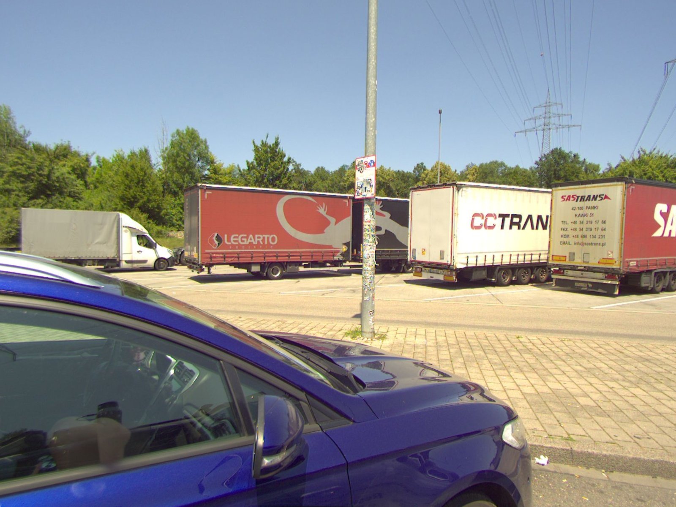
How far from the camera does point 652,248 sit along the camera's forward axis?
53.5 ft

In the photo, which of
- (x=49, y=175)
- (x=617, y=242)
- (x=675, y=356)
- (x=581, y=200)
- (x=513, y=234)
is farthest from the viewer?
(x=49, y=175)

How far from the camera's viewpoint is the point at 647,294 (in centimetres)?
1511

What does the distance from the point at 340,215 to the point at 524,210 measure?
8.26 meters

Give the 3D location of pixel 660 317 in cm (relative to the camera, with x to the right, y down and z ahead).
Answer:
(772, 148, 1048)

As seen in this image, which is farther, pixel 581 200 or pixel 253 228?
pixel 253 228

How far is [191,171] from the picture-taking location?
39.8 meters

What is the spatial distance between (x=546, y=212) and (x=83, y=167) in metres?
45.0

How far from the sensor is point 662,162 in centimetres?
3918

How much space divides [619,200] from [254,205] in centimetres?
1375

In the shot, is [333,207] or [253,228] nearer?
[253,228]

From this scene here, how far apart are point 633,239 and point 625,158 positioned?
30.9 meters

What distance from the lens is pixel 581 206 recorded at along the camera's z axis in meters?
15.8

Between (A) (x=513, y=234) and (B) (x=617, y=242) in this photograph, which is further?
(A) (x=513, y=234)

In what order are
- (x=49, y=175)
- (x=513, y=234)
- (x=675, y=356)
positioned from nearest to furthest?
(x=675, y=356) < (x=513, y=234) < (x=49, y=175)

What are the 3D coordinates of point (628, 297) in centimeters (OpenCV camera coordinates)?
(952, 141, 1428)

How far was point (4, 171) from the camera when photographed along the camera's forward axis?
112 feet

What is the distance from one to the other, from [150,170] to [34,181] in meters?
10.8

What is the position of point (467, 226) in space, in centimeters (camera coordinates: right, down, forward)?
(502, -101, 1656)

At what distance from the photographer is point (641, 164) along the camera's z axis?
39.2 metres

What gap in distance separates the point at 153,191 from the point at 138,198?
5.26 ft

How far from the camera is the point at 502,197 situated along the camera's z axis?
1761cm

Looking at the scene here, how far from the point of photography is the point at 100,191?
37.9 metres
